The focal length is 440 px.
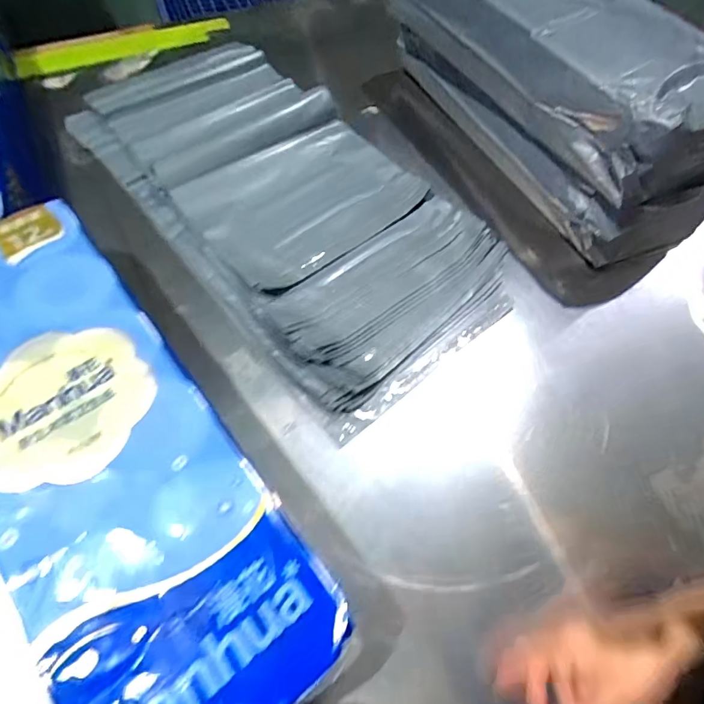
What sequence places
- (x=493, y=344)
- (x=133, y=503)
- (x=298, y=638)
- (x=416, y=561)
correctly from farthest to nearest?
1. (x=493, y=344)
2. (x=416, y=561)
3. (x=133, y=503)
4. (x=298, y=638)

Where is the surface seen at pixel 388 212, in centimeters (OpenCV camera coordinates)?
(5.8, -21.9, 68.2)

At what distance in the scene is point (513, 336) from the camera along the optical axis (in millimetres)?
622

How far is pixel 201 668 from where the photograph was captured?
0.320m

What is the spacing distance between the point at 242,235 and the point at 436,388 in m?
0.355

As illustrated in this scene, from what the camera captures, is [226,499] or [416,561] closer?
[226,499]

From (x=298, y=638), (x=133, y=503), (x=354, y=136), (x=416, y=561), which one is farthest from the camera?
(x=354, y=136)

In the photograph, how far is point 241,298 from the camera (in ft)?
1.979

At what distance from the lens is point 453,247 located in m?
0.648

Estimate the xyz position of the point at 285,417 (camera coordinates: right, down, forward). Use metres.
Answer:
(-0.082, 0.079, 0.530)

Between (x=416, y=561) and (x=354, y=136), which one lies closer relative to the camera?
(x=416, y=561)

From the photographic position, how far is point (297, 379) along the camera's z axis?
546mm

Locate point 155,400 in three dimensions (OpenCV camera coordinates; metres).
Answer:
(-0.191, 0.047, 0.423)

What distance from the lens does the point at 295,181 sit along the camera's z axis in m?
0.711

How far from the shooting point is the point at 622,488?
20.16 inches

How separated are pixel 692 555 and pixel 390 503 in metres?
0.322

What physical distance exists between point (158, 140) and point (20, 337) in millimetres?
446

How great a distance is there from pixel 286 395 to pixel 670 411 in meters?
0.490

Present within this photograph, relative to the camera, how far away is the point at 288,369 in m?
0.554

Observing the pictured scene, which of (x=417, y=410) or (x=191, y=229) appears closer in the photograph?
(x=417, y=410)

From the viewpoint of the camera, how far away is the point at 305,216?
2.215 ft

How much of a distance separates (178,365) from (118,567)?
0.185 m

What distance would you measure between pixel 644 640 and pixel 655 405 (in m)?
0.328
